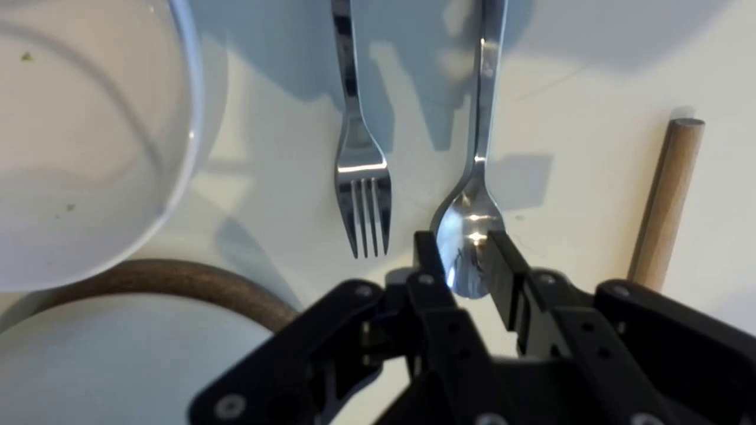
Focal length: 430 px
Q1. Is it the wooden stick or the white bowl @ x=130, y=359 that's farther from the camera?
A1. The wooden stick.

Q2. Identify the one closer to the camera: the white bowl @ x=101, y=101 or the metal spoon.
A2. The white bowl.

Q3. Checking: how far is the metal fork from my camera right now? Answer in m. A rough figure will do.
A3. Approx. 0.21 m.

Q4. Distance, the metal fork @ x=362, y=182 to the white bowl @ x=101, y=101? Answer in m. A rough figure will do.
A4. Approx. 0.12 m.

